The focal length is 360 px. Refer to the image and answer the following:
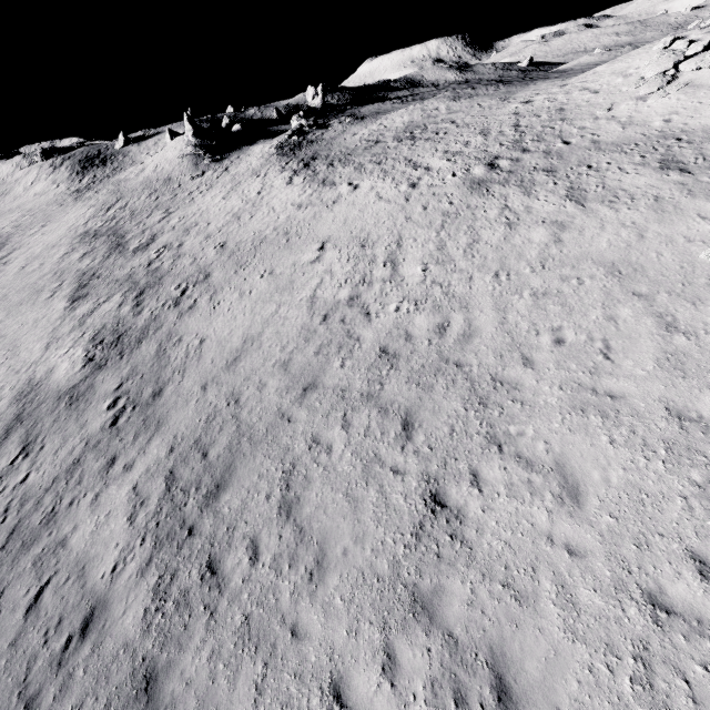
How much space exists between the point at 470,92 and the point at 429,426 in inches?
1629

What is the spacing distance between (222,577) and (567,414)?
31.2ft

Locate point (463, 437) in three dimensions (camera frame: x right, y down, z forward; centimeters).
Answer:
(295, 225, 968)

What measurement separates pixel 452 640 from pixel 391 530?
7.69 feet

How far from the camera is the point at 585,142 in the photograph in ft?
61.6

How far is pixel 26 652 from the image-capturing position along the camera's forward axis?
824cm

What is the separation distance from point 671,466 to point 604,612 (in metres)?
3.42

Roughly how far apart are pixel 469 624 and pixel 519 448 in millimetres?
4045

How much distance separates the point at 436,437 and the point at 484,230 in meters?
11.1

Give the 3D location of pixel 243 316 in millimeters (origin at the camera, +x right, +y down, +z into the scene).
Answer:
(-5378, -1846, 17125)

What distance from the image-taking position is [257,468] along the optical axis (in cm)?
1075

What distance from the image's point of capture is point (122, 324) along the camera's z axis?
1952cm

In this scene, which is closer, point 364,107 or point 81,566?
point 81,566

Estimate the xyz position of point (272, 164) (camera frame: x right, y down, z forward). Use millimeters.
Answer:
(-8461, -19478, 36344)

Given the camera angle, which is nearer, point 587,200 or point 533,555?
point 533,555

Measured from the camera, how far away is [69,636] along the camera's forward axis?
8.33 m

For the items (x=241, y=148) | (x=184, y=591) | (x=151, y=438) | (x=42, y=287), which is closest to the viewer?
(x=184, y=591)

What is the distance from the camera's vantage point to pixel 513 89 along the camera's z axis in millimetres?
34625

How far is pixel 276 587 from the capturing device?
8.08 meters

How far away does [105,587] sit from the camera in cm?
905

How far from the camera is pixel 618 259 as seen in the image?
40.7 ft

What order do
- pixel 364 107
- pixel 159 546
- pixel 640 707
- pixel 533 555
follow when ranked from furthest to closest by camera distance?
pixel 364 107 → pixel 159 546 → pixel 533 555 → pixel 640 707

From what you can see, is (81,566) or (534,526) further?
(81,566)
